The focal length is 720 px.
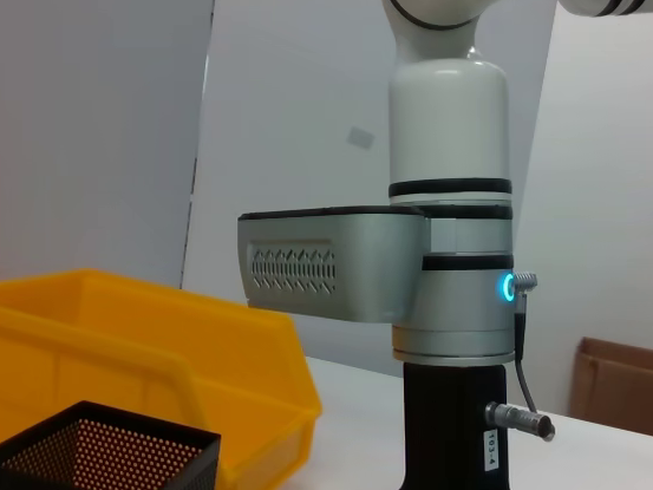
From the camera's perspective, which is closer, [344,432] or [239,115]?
[344,432]

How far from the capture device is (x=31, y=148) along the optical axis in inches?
23.43

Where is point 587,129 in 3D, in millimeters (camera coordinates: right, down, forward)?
(839, -374, 2340)

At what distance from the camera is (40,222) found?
2.049 feet

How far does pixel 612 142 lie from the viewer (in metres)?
2.338

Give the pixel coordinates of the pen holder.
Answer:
[91, 464]

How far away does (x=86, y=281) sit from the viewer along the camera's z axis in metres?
0.564

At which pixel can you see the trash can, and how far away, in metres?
(124, 351), 0.404 metres

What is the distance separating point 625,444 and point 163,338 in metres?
0.450

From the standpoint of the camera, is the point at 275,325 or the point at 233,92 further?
the point at 233,92

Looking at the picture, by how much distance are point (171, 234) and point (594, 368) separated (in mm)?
2035

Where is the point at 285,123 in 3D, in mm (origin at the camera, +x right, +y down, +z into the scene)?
(-50, -149, 876)

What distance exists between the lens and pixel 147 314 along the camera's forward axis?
0.547 m

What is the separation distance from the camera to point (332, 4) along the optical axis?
2.795ft

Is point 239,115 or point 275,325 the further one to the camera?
point 239,115

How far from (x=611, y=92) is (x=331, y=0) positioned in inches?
67.91

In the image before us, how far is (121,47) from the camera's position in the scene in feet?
2.278

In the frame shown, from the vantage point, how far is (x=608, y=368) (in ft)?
8.241

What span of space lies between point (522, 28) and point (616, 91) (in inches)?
64.95
